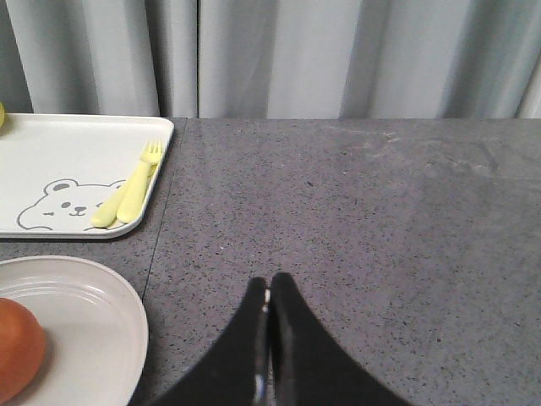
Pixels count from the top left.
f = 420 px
deeper object, the spot at pixel x=197, y=216 vs the plate @ x=93, y=314 = the spot at pixel x=197, y=216
shallower of the spot at pixel x=33, y=58 and the spot at pixel x=141, y=293 = the spot at pixel x=141, y=293
the spot at pixel x=489, y=183 observed depth = 52.7 centimeters
the spot at pixel x=443, y=206 distance from viewpoint = 48.4 centimeters
closer to camera (the spot at pixel x=497, y=364 vs the spot at pixel x=413, y=77) = the spot at pixel x=497, y=364
3D dist the plate @ x=93, y=314 to the spot at pixel x=413, y=77 = 56.5 centimeters
